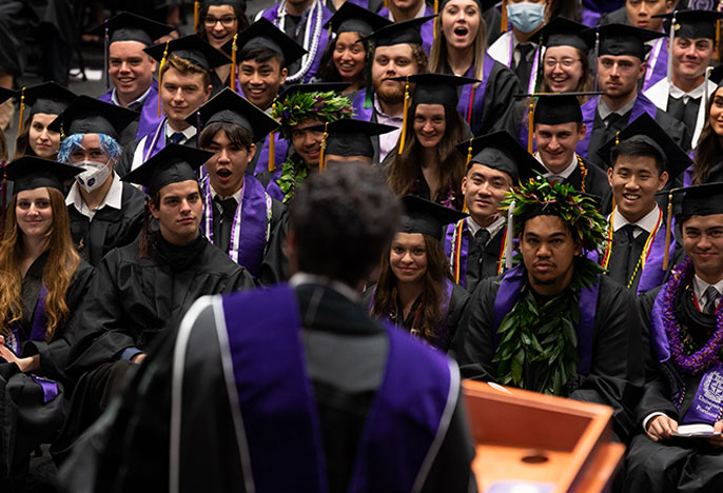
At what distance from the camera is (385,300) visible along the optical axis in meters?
10.0

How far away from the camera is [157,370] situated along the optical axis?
3896 millimetres

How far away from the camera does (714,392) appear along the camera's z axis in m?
8.91

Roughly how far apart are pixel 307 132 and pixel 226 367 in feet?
29.3

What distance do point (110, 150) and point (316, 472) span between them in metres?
8.48

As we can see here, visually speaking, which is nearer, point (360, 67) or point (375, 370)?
point (375, 370)

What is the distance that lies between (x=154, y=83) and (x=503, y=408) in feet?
33.0

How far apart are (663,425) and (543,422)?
3.64 meters

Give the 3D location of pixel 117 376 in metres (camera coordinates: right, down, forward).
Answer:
(-1.12, 0.60, 9.66)

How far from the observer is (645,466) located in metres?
8.73

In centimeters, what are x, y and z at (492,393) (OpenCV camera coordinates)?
(34, 38, 546)

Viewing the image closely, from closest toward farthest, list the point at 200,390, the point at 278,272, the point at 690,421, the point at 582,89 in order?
the point at 200,390 → the point at 690,421 → the point at 278,272 → the point at 582,89

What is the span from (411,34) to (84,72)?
5443 millimetres

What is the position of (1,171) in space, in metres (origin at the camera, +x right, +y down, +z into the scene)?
(-1.94, -0.41, 11.37)

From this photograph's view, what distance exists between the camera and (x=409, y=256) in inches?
393

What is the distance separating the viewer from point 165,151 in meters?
10.5

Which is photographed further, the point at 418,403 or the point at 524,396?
the point at 524,396

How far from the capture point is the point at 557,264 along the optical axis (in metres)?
9.08

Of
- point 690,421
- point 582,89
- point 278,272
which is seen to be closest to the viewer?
point 690,421

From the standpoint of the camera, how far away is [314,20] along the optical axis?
16.3 meters

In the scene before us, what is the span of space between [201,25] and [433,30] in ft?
5.76

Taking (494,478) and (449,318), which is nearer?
(494,478)

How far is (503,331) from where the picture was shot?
9234 millimetres
